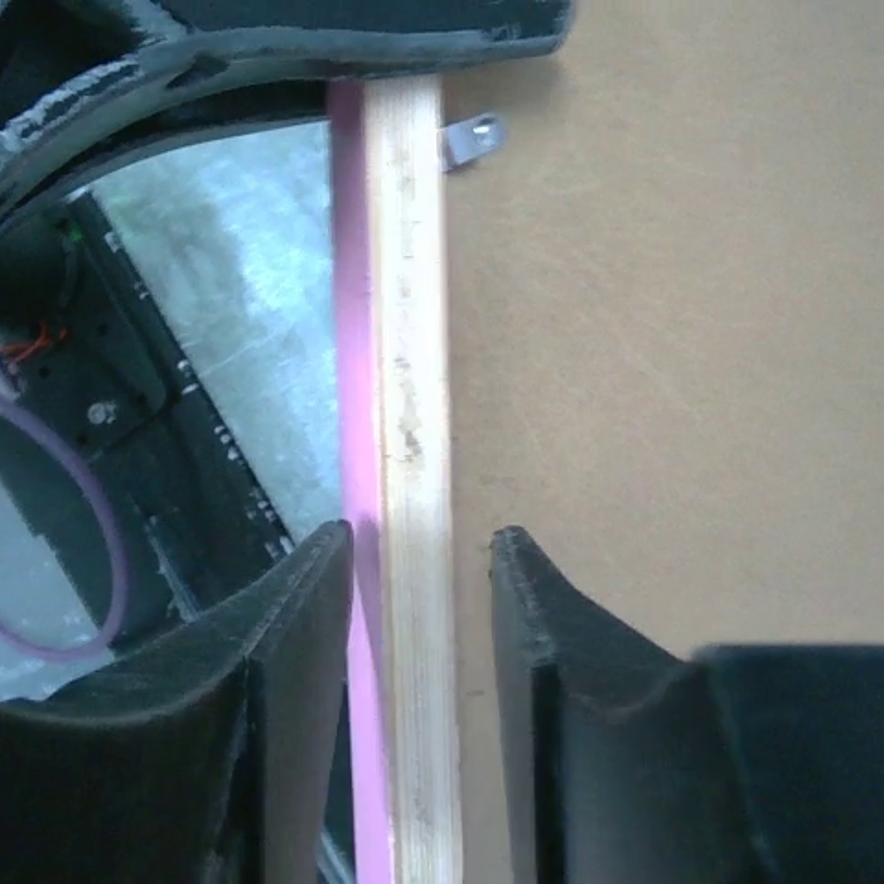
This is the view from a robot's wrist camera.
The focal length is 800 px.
(1) Distance from the end of the fingers to the small metal clip seen at 476,137, please. Use millimeters. No need to be exact.
Solution: 87 millimeters
